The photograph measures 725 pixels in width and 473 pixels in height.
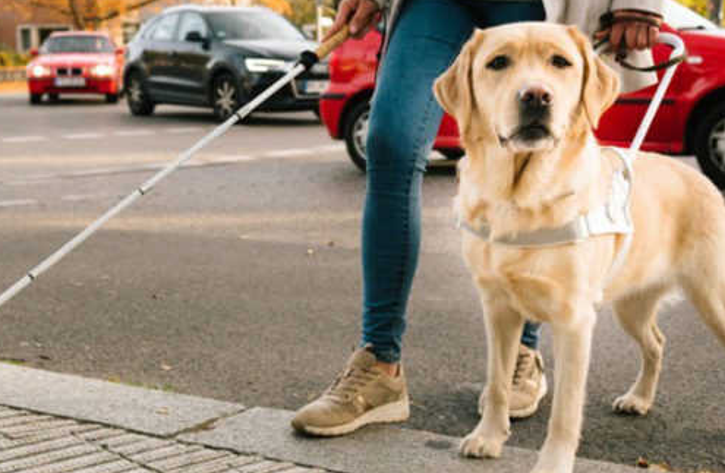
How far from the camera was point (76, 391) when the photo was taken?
12.3 feet

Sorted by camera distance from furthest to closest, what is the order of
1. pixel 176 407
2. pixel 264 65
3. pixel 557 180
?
pixel 264 65, pixel 176 407, pixel 557 180

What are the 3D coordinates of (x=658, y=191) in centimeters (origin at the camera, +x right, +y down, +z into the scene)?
(87, -13, 338)

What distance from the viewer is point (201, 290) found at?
19.1 feet

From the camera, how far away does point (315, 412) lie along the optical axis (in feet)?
10.9

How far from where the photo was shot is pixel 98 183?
1079cm

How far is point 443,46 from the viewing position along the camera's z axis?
3.56 metres

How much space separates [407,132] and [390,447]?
93 cm

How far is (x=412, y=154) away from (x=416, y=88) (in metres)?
0.20

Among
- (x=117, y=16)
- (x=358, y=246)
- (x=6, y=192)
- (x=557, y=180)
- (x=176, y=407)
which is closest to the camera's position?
(x=557, y=180)

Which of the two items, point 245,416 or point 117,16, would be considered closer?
point 245,416

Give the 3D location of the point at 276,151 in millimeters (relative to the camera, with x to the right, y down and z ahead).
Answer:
(-1044, -1027, 13727)

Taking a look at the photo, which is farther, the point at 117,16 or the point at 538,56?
the point at 117,16

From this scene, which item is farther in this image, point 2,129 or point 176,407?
point 2,129

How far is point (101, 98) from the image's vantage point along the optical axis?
2883 cm

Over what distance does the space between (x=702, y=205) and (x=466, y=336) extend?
1590 mm

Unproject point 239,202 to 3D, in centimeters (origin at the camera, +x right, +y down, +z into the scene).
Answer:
(-102, -28, 937)

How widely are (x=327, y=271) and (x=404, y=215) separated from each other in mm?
2864

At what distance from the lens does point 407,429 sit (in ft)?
11.4

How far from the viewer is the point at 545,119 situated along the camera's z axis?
289 centimetres

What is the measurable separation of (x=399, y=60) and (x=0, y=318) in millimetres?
2581

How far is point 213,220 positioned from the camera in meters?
8.39

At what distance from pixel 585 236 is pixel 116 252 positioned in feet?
14.9
